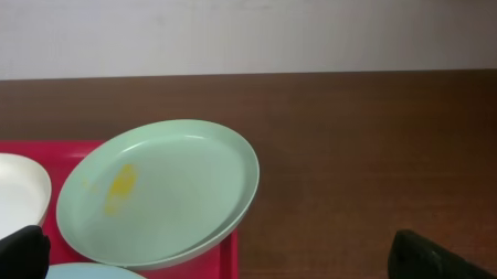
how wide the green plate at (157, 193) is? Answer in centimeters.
18.5
